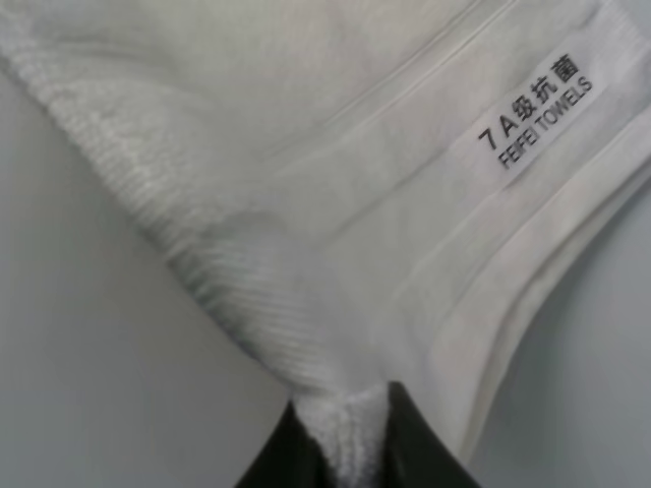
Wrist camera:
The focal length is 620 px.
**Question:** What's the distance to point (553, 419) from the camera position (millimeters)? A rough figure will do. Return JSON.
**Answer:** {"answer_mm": 289}

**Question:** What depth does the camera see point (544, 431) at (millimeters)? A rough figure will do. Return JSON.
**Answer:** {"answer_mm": 288}

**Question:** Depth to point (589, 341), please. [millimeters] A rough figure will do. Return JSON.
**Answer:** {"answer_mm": 290}

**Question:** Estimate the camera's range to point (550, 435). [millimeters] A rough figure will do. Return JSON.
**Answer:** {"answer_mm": 289}

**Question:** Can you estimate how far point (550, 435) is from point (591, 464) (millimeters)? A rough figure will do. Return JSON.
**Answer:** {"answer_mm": 24}

